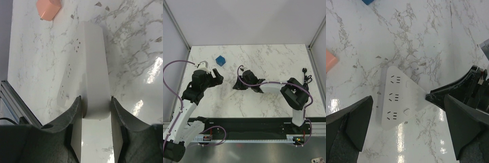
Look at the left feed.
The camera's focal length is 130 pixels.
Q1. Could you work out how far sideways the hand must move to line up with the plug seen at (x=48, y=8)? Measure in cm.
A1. Left: 9.3 cm

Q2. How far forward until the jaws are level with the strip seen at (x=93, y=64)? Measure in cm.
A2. 3.2 cm

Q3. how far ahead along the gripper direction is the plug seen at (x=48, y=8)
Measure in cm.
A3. 18.9 cm

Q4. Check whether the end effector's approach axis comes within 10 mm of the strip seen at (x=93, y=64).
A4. No

